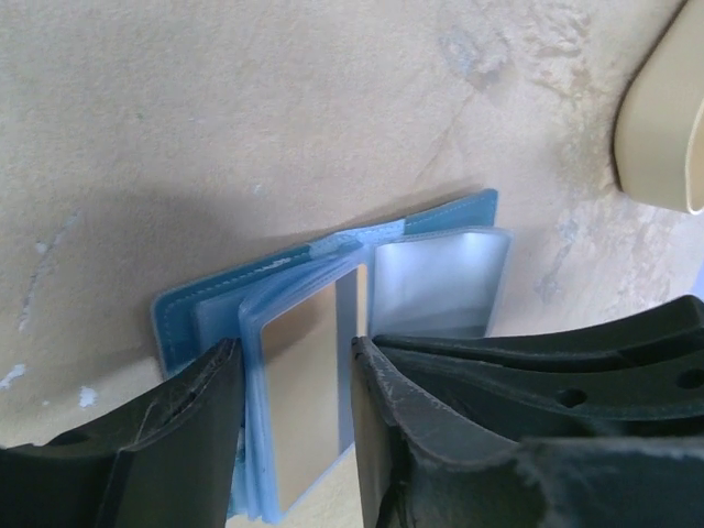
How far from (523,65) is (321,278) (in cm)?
14.4

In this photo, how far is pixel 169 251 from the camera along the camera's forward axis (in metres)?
0.14

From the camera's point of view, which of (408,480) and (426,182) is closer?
(408,480)

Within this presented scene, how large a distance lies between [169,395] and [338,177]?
0.340ft

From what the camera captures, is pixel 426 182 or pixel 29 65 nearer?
pixel 29 65

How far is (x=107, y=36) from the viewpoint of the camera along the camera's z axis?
111mm

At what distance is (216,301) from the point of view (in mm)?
148

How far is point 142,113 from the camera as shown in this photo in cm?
12.1

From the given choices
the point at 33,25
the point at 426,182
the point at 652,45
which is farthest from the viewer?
the point at 652,45

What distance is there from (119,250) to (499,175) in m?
0.18

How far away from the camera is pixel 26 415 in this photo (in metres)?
0.12

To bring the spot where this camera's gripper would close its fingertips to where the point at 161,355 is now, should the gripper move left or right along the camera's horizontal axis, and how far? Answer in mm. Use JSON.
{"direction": "left", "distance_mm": 43}

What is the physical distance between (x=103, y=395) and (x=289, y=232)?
79 millimetres

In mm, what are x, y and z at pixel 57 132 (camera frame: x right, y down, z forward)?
(-72, -32, 110)

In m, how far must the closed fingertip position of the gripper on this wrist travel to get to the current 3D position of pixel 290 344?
0.008

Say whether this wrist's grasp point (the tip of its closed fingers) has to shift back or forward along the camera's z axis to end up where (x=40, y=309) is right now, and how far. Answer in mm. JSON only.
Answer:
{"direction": "back", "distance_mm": 28}

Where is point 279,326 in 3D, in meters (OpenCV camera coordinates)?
(-0.023, 0.020, 0.148)

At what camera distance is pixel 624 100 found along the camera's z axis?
29.3cm

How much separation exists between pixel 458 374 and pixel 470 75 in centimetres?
12.2

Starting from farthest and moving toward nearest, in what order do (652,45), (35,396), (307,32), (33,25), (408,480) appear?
(652,45)
(307,32)
(35,396)
(33,25)
(408,480)

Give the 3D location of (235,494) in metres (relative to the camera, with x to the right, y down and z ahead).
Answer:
(-0.042, 0.082, 0.165)

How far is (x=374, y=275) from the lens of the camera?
0.19 metres

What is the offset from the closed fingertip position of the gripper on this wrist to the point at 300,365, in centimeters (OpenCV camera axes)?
(0.0, 0.9, 1.5)

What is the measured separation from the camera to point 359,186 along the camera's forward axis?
0.18 metres

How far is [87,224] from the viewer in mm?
121

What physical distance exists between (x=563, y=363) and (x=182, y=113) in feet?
0.50

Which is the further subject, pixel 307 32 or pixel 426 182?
pixel 426 182
